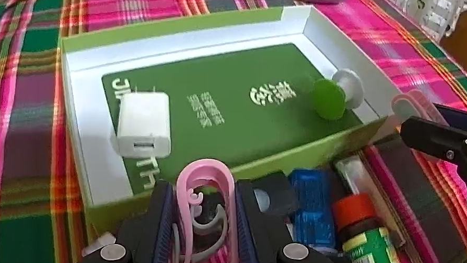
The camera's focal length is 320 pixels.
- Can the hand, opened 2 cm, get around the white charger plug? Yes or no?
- no
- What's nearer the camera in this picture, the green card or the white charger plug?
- The white charger plug is closer to the camera.
